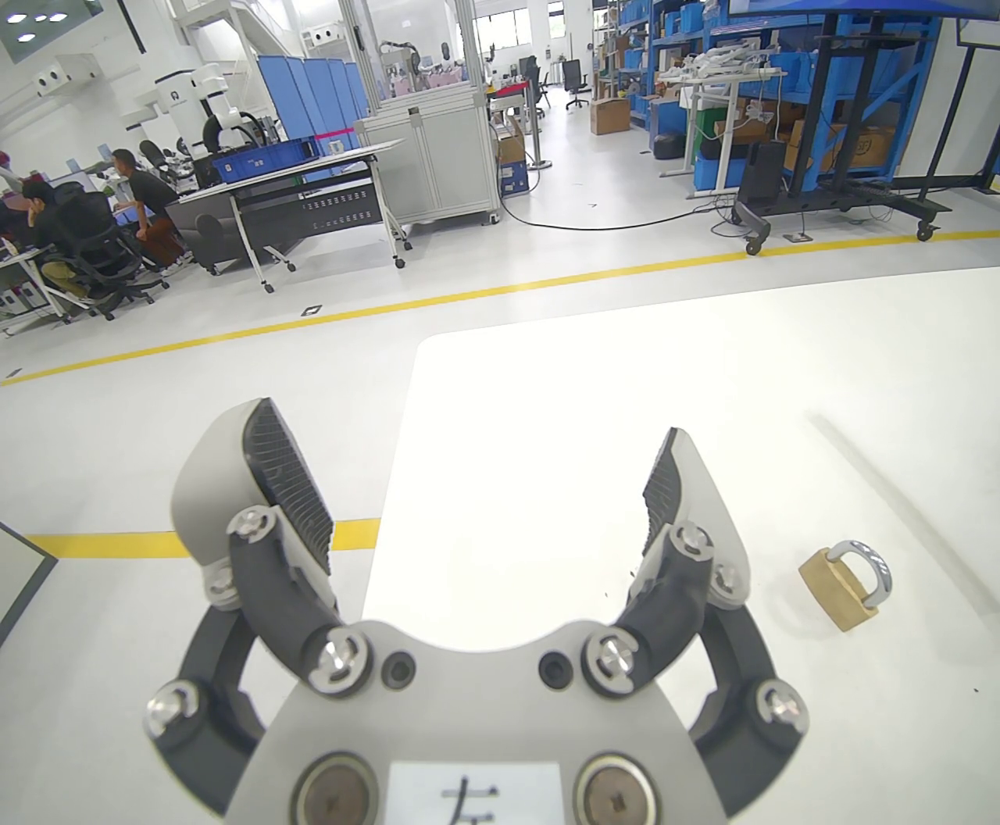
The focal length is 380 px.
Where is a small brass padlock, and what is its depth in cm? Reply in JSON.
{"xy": [841, 591], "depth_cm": 21.8}
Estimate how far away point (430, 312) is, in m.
2.102
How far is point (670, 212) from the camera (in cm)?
251.7
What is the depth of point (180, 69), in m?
3.248
